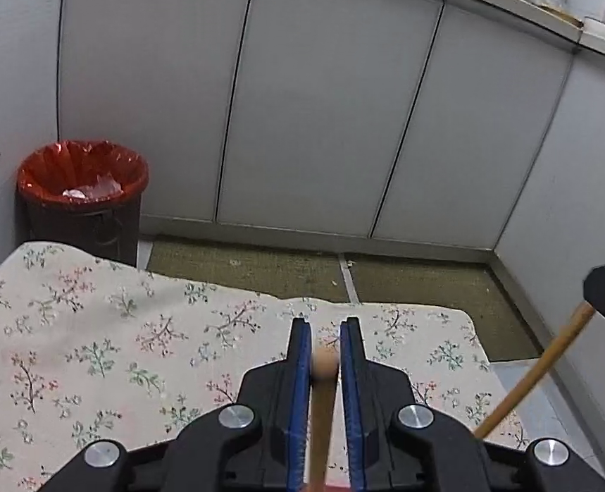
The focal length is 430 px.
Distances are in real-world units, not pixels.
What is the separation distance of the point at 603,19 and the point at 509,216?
74.8 centimetres

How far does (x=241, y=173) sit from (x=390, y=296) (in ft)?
1.558

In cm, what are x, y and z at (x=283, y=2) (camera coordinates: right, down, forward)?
(-4.2, -47.1, 75.0)

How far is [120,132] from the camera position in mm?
866

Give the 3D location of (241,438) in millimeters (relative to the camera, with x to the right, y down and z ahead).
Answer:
(-11, 35, 73)

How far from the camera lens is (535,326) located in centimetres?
101.7

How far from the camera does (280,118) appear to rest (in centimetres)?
89.6

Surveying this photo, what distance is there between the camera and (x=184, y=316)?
0.461 meters

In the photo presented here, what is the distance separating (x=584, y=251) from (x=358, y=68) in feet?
2.139

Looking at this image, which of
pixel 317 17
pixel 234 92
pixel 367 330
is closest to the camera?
pixel 367 330

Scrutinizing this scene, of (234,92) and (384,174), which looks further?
(384,174)

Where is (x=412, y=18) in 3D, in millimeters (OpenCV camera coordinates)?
(223, -469, 791)

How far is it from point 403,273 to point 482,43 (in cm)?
63.0

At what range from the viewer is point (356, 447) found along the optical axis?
0.073m

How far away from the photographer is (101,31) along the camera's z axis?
731mm

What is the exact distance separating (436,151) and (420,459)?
0.997 metres

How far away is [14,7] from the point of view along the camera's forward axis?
509 millimetres

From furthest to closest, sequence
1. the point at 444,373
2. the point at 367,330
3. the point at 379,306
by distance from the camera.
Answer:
the point at 379,306
the point at 367,330
the point at 444,373

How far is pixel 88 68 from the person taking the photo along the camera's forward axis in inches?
30.33

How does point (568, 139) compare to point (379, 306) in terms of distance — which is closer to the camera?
point (379, 306)

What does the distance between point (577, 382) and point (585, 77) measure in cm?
72.6

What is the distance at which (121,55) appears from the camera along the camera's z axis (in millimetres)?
768

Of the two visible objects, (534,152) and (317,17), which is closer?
(317,17)
